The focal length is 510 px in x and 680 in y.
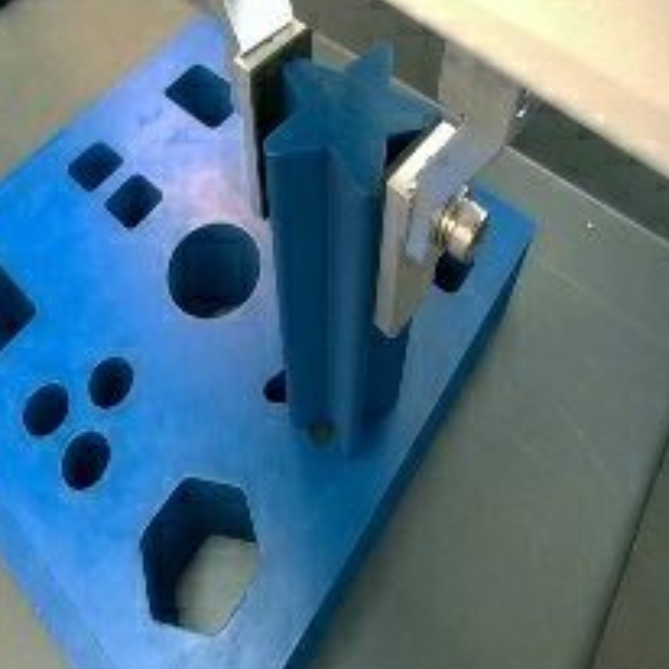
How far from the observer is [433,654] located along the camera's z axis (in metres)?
0.206

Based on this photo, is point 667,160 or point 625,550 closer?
point 667,160

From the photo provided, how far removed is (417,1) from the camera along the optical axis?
0.277ft

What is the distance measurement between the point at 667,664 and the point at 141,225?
9.98 inches

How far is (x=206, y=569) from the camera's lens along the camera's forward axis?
0.712 feet

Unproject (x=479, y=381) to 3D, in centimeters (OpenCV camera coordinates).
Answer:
(7.4, 1.8, 26.3)

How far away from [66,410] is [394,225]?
16.6 centimetres

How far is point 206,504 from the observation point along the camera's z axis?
20.0cm

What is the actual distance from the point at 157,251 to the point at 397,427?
4.97 inches

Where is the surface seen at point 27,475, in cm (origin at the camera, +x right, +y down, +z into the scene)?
(-11.6, 4.0, 18.4)

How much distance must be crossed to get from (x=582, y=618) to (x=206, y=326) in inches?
7.23

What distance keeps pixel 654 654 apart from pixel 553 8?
7.45 inches

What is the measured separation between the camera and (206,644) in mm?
161

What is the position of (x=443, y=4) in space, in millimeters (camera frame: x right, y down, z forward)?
(17, -39, 81)

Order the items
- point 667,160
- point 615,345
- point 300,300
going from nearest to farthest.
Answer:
point 667,160 < point 300,300 < point 615,345

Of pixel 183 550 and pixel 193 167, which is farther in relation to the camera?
pixel 193 167

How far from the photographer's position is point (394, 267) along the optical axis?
0.118 meters

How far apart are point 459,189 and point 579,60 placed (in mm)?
34

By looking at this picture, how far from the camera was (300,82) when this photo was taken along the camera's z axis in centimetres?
12.8

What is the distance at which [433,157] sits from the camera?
0.346 feet

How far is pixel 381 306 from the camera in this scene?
0.130m

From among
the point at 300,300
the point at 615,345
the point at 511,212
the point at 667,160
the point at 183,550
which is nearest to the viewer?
the point at 667,160
